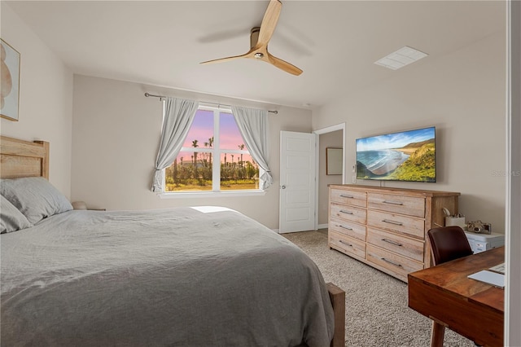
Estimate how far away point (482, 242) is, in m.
2.30
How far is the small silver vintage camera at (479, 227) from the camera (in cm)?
244.9
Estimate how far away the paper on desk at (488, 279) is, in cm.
109.9
